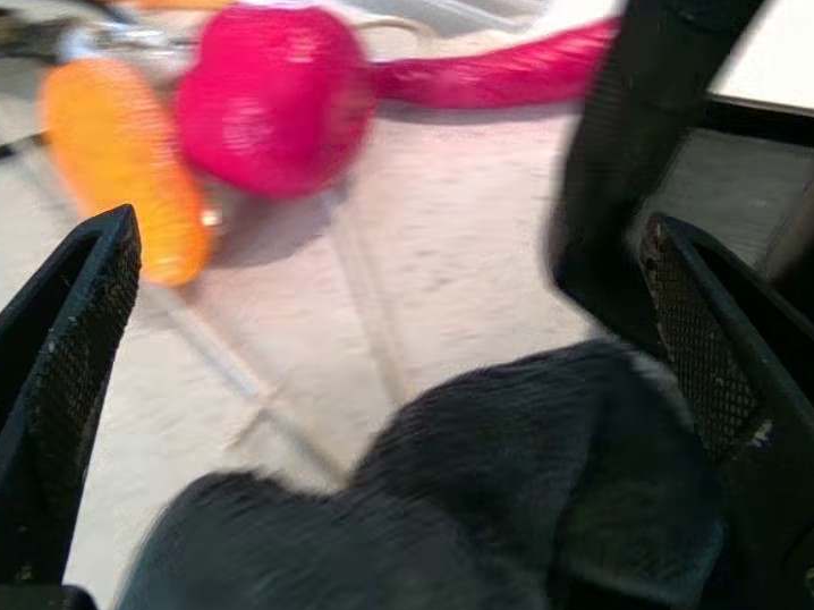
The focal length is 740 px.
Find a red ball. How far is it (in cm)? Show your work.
Position in the image: (278, 99)
Edge pixels: (241, 187), (318, 7)
Size in the image = √((318 - 241)² + (187 - 7)²) = 196 px
Actual size ≈ 7.2 cm
Depth = focal length × actual size / size in the image = 740 × 7.2 / 196 = 27.2 cm
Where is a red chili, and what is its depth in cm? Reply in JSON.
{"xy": [530, 73], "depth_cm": 32.6}
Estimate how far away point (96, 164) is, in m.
0.281
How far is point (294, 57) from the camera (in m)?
0.258
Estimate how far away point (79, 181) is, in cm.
28.6
